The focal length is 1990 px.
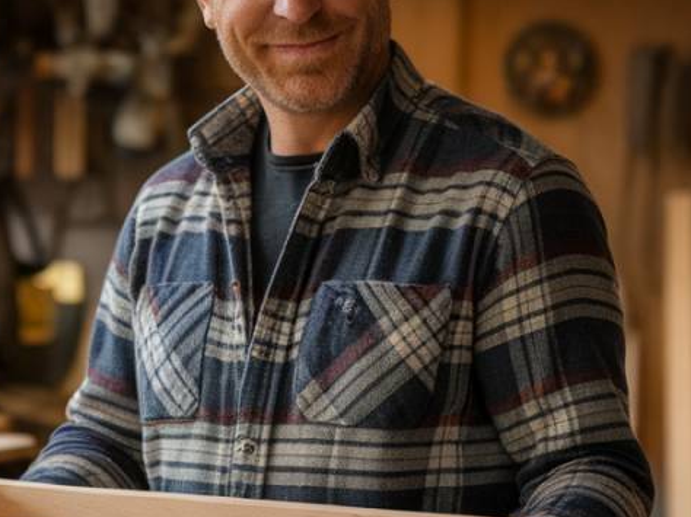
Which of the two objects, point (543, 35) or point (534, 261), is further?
point (543, 35)

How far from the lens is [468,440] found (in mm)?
1934

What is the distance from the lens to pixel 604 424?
1856 mm

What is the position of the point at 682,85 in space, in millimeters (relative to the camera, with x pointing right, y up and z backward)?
(1091, 562, -6530)

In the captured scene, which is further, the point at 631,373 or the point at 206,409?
the point at 631,373

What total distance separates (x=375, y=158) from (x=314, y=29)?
0.14 metres

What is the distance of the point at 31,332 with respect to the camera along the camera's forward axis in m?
7.37

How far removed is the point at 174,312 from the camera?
6.83 ft

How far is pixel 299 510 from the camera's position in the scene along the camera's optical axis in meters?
1.83

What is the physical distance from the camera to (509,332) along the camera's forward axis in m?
1.90

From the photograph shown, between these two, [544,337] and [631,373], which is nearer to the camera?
[544,337]

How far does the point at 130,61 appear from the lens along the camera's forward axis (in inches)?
304

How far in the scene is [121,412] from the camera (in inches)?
86.4

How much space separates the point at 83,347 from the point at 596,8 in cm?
235

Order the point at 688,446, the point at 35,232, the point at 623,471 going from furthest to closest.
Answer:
the point at 35,232 → the point at 688,446 → the point at 623,471

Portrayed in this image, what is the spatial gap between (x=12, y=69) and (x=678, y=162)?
2.61m

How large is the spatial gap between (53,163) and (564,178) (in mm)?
6445

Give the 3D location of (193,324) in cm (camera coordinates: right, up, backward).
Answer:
(-16, -7, -205)

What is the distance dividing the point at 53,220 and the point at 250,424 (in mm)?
6402

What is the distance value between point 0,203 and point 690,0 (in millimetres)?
2657

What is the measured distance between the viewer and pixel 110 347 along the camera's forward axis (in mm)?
2200

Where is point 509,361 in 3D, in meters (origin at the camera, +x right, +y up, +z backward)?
(0.16, -0.10, -1.90)

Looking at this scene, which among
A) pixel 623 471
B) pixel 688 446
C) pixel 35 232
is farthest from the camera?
pixel 35 232
